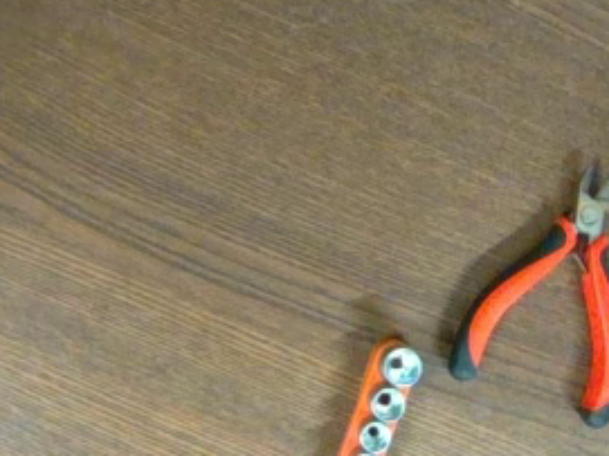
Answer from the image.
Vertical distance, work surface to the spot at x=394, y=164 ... 0.00 metres
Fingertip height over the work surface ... 0.22 metres
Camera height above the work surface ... 0.32 metres
